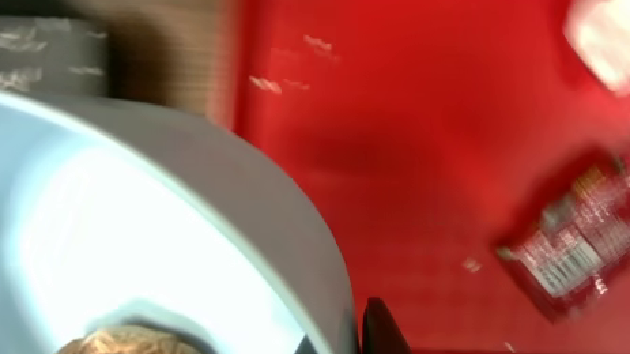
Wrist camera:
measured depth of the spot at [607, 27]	20.2 centimetres
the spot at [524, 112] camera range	22.7 centimetres
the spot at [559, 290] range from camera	22.6 centimetres
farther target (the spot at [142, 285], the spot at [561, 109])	the spot at [561, 109]
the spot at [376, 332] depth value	7.5 centimetres
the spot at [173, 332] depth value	12.0 centimetres
